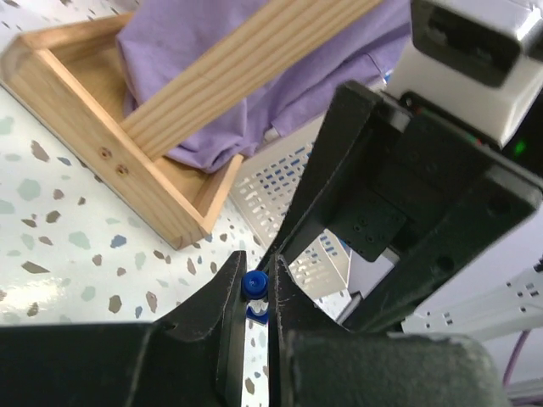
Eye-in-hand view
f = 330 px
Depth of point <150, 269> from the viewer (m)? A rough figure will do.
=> Roughly 0.34 meters.
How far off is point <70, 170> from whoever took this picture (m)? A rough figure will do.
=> Estimated at 0.31 meters.
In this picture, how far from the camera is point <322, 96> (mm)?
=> Point <322, 96> sits about 525 millimeters away.
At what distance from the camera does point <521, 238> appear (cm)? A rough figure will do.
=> That's 69 centimeters.
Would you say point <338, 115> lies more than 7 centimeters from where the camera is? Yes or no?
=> yes
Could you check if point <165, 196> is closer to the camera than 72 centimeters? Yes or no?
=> yes
